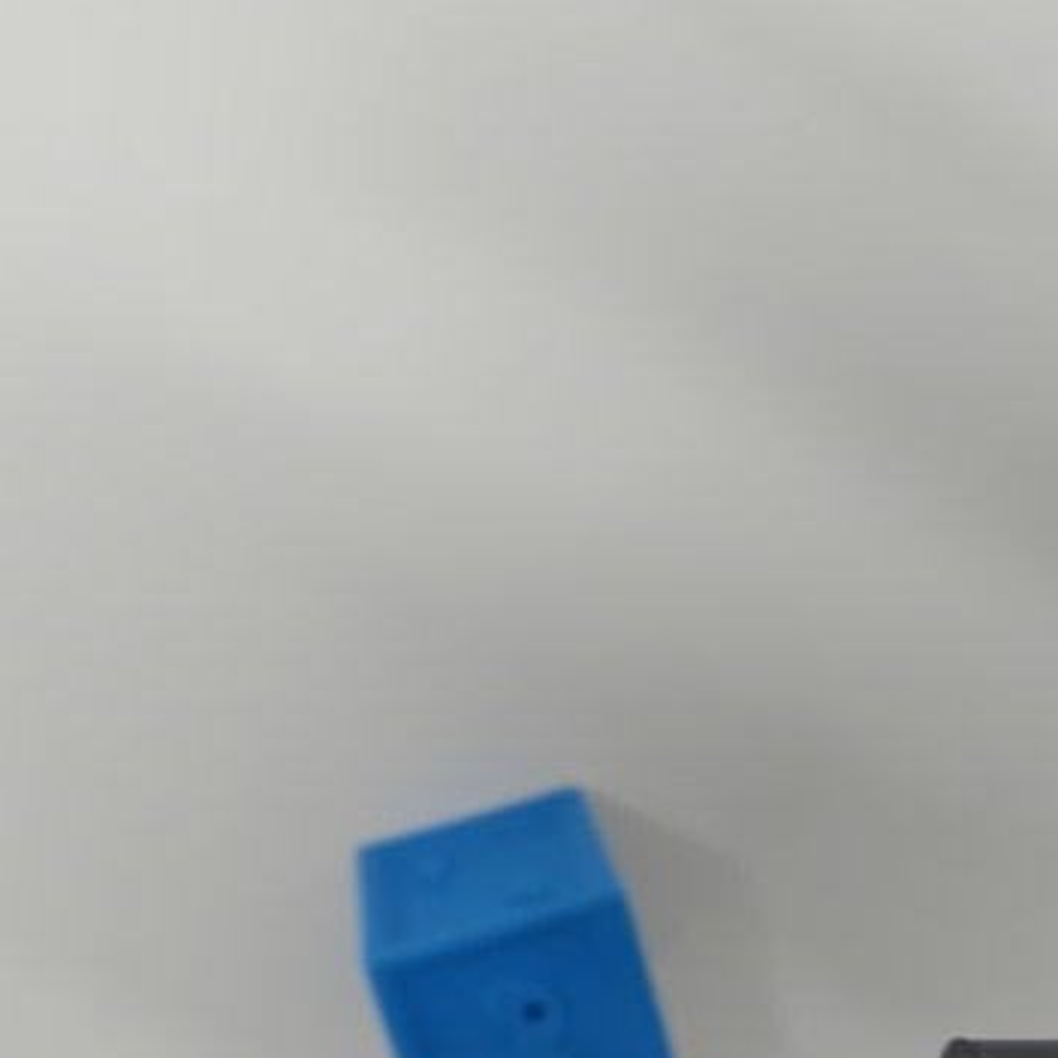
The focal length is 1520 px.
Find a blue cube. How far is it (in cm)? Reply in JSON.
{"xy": [498, 935], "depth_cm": 29.5}
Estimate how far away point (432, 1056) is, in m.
0.304
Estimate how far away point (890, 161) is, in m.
0.299
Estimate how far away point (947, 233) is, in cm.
30.3
